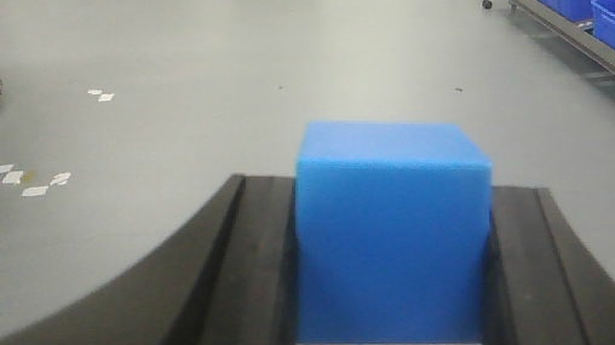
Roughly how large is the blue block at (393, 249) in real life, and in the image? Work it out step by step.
Real size: about 4.1 cm
Opposite edges: (393, 124), (393, 343)
Size in the image = 343 - 124 = 219 px
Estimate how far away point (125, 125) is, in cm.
214.8
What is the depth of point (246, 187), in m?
0.108
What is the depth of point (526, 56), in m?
2.603
